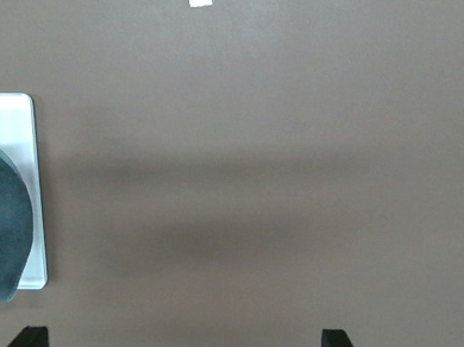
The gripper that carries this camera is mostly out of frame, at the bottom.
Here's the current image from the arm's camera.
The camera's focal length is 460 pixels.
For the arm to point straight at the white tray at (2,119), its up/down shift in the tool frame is 3.2 in up.
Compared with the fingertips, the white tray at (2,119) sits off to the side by 9.2 in to the left.
